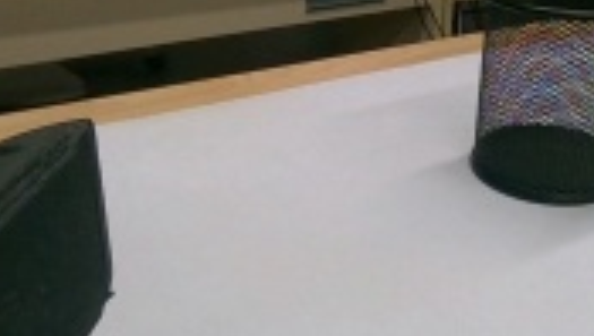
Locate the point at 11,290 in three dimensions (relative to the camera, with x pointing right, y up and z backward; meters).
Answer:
(-0.026, -0.011, -0.073)

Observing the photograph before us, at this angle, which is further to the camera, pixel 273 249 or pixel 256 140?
pixel 256 140

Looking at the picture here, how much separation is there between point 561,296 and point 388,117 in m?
0.191

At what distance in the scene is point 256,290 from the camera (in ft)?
1.003

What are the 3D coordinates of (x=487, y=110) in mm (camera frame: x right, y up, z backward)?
(97, 29, -365)

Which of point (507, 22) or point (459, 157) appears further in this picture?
point (459, 157)

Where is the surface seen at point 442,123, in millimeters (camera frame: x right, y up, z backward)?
(90, 27, -443)

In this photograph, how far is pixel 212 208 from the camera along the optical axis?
0.365 meters

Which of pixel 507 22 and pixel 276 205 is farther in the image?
pixel 276 205

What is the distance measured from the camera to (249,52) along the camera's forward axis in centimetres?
192.7

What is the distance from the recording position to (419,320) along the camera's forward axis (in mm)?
283

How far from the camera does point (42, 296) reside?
79 mm

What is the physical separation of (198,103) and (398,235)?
23.2 centimetres

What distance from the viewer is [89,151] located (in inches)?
3.43

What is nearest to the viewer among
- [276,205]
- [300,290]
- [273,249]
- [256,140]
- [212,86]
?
[300,290]

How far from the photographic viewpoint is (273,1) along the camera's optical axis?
159.4 centimetres

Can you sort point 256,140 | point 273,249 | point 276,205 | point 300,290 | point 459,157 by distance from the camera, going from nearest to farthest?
point 300,290, point 273,249, point 276,205, point 459,157, point 256,140

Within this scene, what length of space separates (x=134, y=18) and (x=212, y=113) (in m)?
1.098

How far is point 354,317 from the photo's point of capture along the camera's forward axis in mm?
288

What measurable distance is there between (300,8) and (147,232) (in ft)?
4.381

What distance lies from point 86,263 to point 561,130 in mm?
295

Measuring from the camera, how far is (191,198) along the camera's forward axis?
1.231 ft

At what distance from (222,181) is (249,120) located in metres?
0.078
